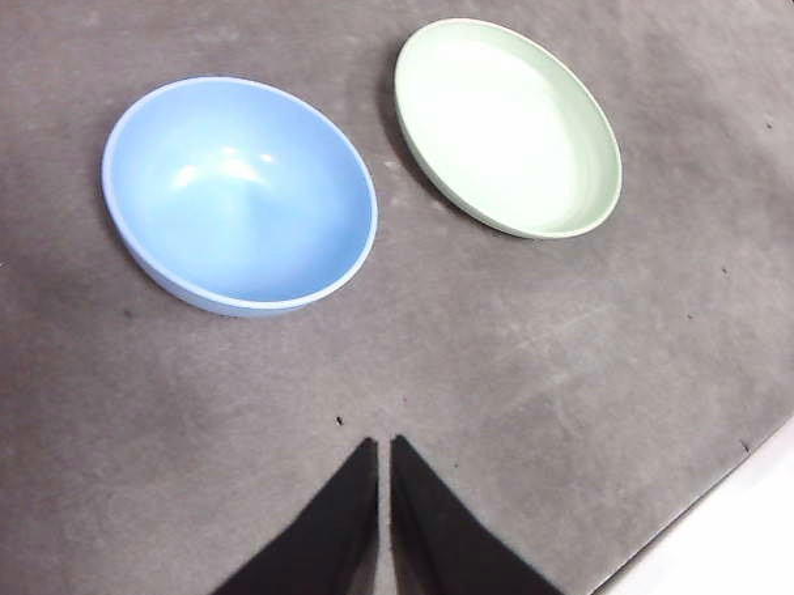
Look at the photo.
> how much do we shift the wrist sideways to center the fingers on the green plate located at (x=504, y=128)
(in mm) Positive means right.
95
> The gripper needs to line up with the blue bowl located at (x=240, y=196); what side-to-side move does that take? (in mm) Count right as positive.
-86
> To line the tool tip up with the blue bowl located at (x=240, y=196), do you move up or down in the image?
up
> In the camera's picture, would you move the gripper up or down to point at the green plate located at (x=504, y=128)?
up
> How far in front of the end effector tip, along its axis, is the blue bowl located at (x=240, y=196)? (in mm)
245
